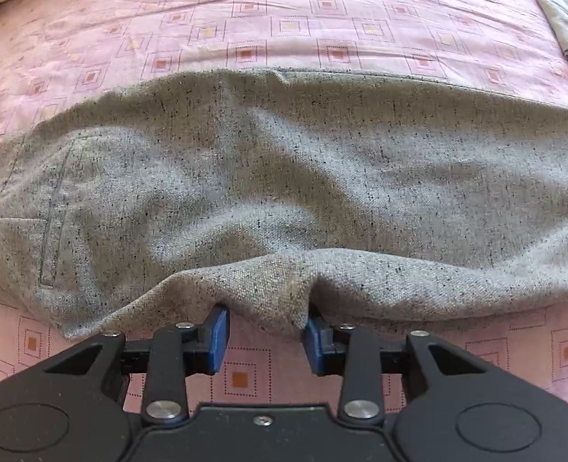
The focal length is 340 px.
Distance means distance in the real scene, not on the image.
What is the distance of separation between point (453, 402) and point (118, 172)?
24.0 centimetres

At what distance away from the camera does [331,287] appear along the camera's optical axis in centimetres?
14.9

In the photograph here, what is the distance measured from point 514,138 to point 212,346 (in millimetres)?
298

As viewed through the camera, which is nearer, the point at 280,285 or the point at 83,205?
the point at 280,285

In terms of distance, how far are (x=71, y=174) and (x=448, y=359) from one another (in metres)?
0.252

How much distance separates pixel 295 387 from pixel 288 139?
0.558 ft

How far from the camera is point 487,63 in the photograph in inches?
11.46

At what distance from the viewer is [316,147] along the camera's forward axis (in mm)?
238

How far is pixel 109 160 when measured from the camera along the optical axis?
0.224 metres

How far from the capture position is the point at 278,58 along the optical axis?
288 millimetres

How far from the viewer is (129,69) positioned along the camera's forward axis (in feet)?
0.967

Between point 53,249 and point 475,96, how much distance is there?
1.186 ft

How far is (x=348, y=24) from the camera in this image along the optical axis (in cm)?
30.4

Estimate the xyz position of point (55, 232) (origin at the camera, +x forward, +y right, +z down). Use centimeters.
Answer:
(19.6, -15.9, 0.1)

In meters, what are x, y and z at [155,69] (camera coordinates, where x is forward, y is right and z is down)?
(0.292, -0.127, -0.164)

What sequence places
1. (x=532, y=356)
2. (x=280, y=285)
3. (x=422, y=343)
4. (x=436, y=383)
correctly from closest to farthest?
1. (x=436, y=383)
2. (x=422, y=343)
3. (x=280, y=285)
4. (x=532, y=356)

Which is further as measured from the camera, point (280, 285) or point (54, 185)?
point (54, 185)

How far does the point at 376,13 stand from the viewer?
1.020ft

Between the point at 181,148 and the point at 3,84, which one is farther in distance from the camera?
the point at 3,84

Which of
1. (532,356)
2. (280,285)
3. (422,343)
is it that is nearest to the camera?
(422,343)

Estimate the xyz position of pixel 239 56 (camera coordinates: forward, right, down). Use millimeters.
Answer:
(292, -41, -169)

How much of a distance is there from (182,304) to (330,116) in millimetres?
176

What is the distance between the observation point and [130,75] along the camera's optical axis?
0.291 meters
